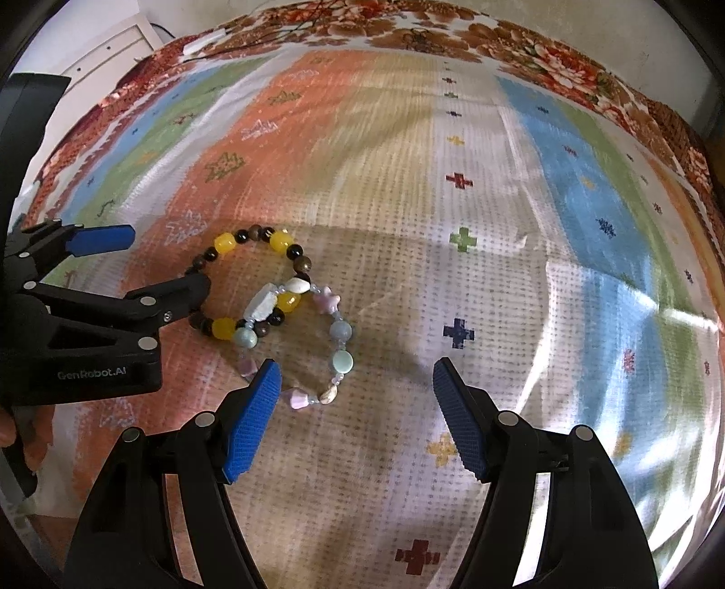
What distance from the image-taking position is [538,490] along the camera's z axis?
0.312ft

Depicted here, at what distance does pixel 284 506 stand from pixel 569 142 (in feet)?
1.408

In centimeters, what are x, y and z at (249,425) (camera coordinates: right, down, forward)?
(-3.7, 4.3, 8.0)

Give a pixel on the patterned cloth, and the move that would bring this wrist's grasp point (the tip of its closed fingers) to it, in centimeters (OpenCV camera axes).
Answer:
(476,281), offset (6.3, -4.5, 1.7)

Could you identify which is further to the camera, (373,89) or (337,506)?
(373,89)

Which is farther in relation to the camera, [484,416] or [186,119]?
[186,119]

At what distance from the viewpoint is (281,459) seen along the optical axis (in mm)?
111

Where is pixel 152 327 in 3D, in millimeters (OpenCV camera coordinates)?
(-81, 12, 85)

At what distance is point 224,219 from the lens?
17.5 centimetres

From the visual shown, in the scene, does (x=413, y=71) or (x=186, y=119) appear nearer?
(x=186, y=119)

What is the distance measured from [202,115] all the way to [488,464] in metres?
0.415

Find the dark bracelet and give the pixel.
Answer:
[227,245]

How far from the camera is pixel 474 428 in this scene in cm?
7.3

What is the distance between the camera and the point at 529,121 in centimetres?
24.0

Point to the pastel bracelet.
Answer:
(340,335)

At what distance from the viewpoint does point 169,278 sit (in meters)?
0.156

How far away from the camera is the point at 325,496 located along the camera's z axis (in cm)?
10.4

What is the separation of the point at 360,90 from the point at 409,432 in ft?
1.089

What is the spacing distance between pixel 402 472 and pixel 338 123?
0.270 metres

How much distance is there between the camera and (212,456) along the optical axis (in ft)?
0.199
